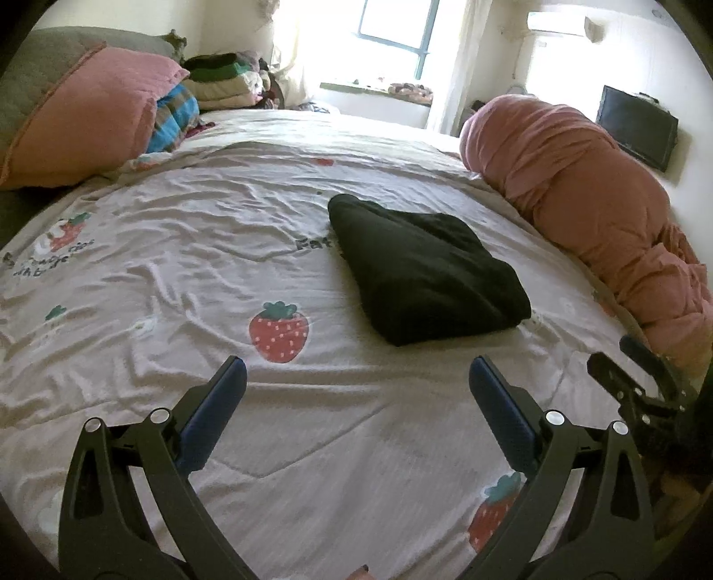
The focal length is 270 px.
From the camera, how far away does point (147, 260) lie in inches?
10.93

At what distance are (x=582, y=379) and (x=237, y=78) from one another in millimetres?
1964

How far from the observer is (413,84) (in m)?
2.326

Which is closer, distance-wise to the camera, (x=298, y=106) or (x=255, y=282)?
(x=255, y=282)

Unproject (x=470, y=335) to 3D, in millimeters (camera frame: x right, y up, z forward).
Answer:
(125, -55, 279)

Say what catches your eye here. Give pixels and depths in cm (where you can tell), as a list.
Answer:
- rolled pink duvet (592, 223)
- folded black garment (423, 272): 26.0 cm
- pink pillow (84, 120)
- strawberry-print bed sheet (187, 276): 27.8 cm
- striped cloth (176, 113): 55.3 cm

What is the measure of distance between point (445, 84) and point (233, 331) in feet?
10.215

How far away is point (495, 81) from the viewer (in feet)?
7.330

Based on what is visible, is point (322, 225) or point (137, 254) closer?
point (137, 254)

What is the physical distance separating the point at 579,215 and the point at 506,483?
553 millimetres

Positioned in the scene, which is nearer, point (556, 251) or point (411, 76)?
point (556, 251)

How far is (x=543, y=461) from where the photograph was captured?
47mm

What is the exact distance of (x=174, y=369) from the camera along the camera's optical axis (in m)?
0.185

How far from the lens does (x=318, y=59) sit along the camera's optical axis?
1.843m

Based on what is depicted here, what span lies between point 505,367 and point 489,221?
411mm

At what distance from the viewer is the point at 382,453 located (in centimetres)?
17.0

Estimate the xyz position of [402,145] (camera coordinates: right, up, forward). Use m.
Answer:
(0.194, 0.583, 1.032)

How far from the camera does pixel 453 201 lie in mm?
598
